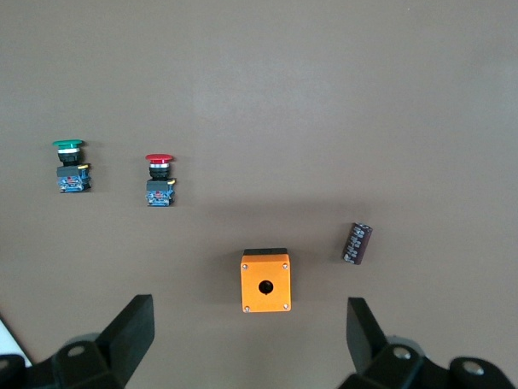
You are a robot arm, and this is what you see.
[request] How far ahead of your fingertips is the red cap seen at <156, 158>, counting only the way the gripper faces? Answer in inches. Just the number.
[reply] 13.2
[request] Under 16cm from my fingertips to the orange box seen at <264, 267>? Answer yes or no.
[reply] No
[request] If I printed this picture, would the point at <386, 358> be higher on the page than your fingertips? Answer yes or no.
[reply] No
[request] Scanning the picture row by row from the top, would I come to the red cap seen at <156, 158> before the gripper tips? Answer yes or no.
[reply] Yes
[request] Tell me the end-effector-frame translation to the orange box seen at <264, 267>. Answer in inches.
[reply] 0.1 left, 3.8 down, 12.2 forward
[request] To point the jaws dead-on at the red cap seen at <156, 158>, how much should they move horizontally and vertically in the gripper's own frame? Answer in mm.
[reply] 162 left, 61 up
